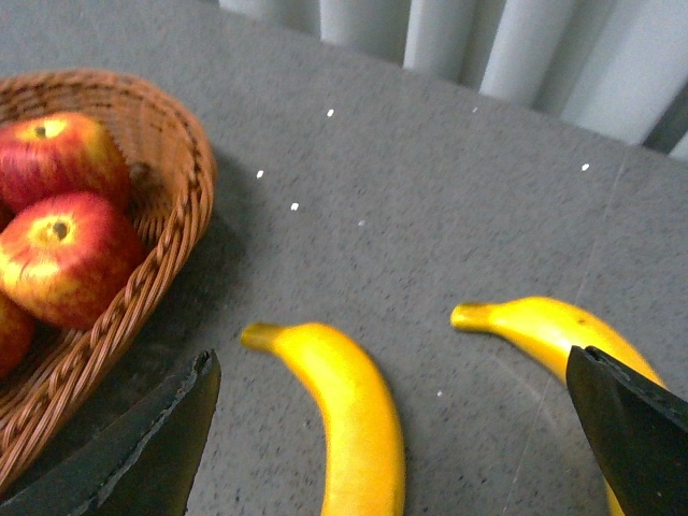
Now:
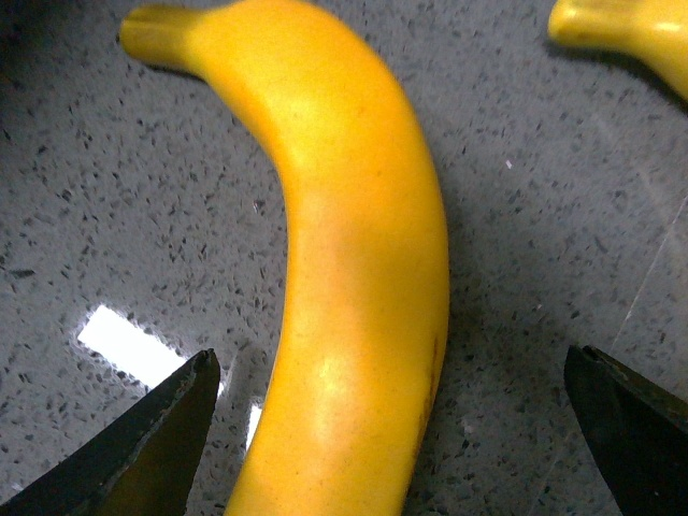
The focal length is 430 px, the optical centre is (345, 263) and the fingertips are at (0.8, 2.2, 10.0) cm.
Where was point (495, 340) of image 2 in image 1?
[438, 498]
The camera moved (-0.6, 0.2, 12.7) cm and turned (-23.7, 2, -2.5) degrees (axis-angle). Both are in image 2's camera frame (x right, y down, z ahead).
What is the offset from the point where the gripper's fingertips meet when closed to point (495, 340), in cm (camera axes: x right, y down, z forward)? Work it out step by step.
In image 1: (438, 498)
Lens distortion: small
Corrected for the turn = (438, 498) rotated by (23.7, -2, 2.5) degrees = (407, 303)
Parallax in x = 407 - 495 = -88 px
Pixels from centre = 407 - 345 = 62 px
Depth = (focal length × move right - pixels from centre × move ahead) / parallax = (430 × (-0.6) - 62 × 12.7) / (-88) = (-258 - 787.4) / (-88) = -1045.4 / (-88) = 11.9 cm
Right of the camera = (x - centre x) × depth / focal length = (495 - 345) × 11.9 / 430 = 4.2 cm
Down from the camera = (y - centre y) × depth / focal length = (340 - 263) × 11.9 / 430 = 2.1 cm
Offset = (right, down, depth) - fingertips = (4.2, 2.1, 11.9) - (0.8, 2.2, 10.0) = (3.4, -0.1, 1.9) cm
Is that point where the fingertips would close? no
